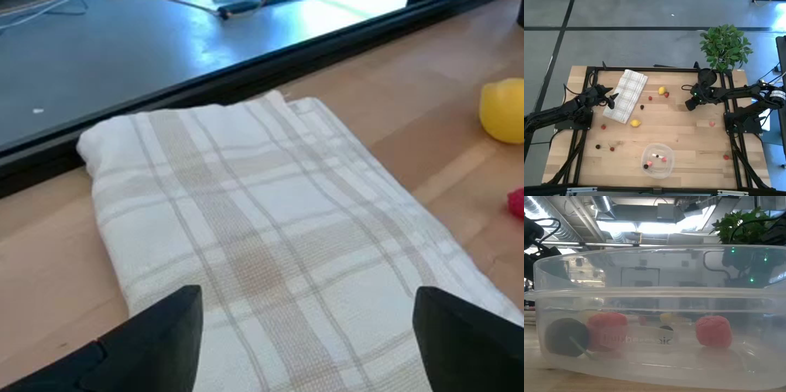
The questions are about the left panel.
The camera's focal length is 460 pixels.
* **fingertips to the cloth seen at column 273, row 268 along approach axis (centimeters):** 10.3
